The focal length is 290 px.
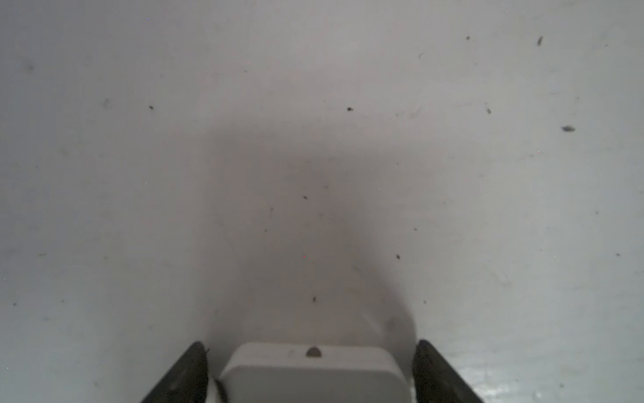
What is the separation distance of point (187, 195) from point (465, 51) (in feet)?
0.320

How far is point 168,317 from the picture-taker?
3.84 inches

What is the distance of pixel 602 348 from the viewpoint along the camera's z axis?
0.100 m

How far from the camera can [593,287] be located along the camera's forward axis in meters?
0.099

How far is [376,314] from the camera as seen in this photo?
0.099m

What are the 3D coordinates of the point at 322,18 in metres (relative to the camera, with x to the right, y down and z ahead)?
(0.000, -0.054, 0.090)

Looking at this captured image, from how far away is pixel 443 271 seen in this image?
9.8 cm

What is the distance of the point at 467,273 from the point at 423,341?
25 millimetres

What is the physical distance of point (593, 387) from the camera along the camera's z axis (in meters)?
0.102

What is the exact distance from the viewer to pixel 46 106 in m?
0.090

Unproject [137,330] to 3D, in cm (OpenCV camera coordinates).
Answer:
(-6.2, 4.0, 9.7)

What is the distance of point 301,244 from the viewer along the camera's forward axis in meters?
0.097

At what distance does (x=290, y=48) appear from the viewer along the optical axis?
0.298 ft

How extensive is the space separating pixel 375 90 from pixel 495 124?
0.038 metres

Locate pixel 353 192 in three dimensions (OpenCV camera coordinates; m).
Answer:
(0.010, -0.003, 0.095)

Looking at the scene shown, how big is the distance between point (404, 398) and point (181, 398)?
0.058 meters

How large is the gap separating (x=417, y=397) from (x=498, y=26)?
0.108m

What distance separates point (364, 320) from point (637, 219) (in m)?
0.089
